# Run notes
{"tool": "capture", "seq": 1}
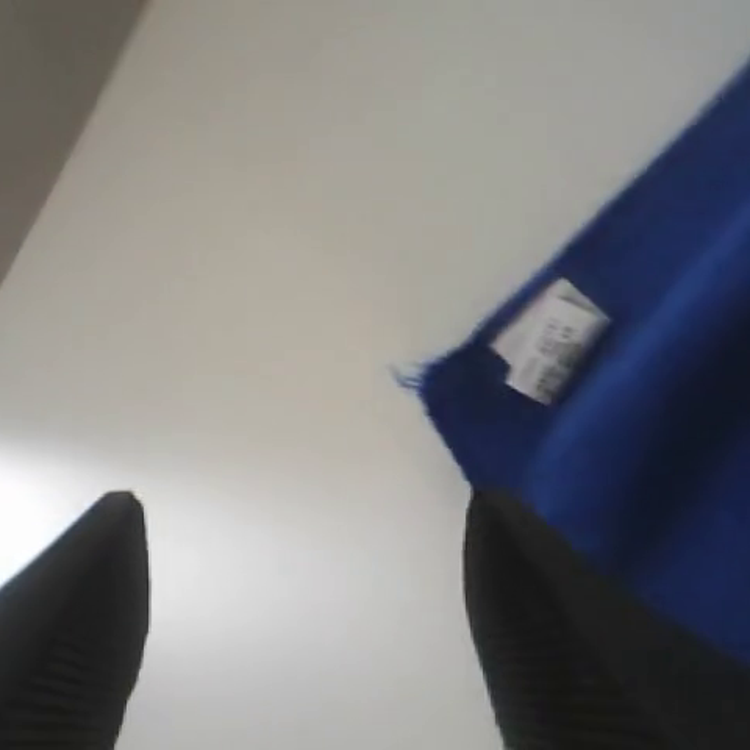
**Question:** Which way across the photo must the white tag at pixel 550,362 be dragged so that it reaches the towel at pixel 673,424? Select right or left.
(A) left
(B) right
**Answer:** B

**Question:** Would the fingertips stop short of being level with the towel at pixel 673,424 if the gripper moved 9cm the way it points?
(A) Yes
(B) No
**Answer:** B

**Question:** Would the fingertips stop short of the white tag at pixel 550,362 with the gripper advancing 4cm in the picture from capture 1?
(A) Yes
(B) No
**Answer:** A

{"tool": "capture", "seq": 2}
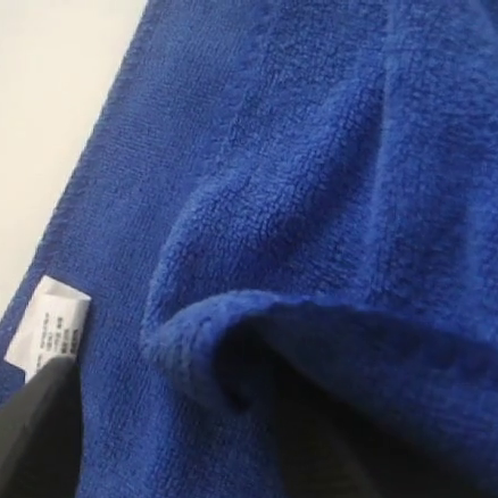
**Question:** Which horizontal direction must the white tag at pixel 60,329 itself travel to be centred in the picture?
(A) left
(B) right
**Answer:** B

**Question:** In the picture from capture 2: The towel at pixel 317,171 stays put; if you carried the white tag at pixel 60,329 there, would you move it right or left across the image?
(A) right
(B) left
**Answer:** A

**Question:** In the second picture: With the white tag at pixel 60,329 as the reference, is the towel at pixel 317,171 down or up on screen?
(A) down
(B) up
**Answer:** B

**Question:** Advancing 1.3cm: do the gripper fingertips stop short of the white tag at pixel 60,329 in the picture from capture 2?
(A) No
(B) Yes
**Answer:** B

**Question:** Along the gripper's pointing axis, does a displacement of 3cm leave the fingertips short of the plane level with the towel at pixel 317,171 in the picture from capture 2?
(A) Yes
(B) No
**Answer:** B

